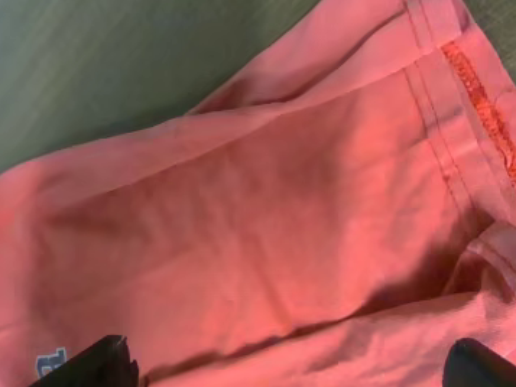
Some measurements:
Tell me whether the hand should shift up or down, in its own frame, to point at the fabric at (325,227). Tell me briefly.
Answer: You'd move down.
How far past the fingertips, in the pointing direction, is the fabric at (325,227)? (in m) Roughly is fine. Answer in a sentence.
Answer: Moving straight along its axis, the tool tip reaches the level of the fabric at (325,227) after 0.14 metres.
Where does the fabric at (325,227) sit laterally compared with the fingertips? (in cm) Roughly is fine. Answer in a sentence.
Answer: The horizontal offset in the image from the tool tip to the fabric at (325,227) is 2 centimetres right.
